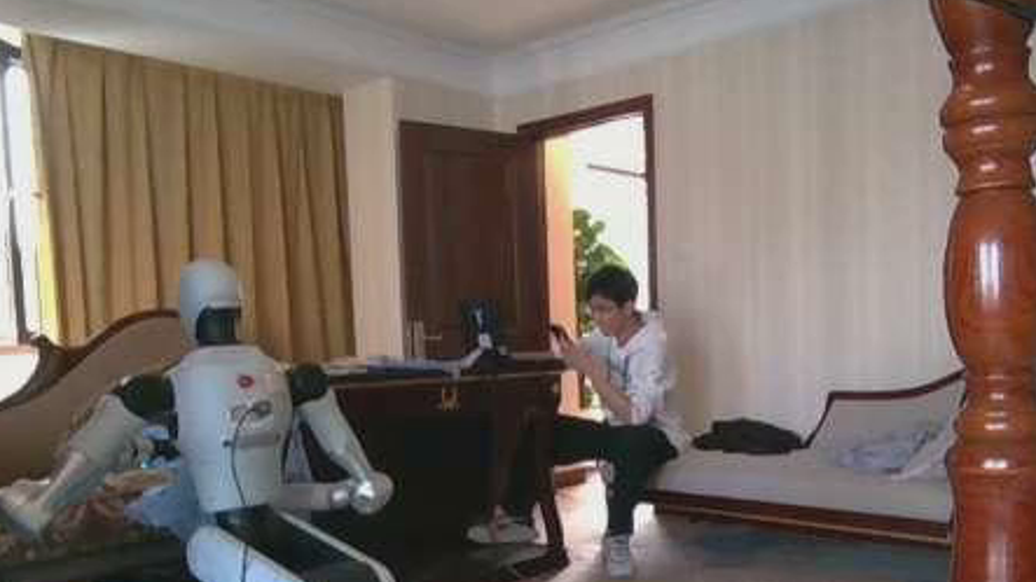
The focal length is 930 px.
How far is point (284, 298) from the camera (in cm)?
500.9
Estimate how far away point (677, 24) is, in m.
4.42
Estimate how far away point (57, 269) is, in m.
4.07
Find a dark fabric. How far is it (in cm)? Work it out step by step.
Position in the image: (749, 438)
Edge pixels: (706, 432), (801, 441)
Size in pixels = √((801 - 706)² + (441 - 432)²) = 95 px
Physical size ≈ 42.9 cm
Depth = focal length · physical size / size in pixels = 930 · 42.9 / 95 = 420.0 cm
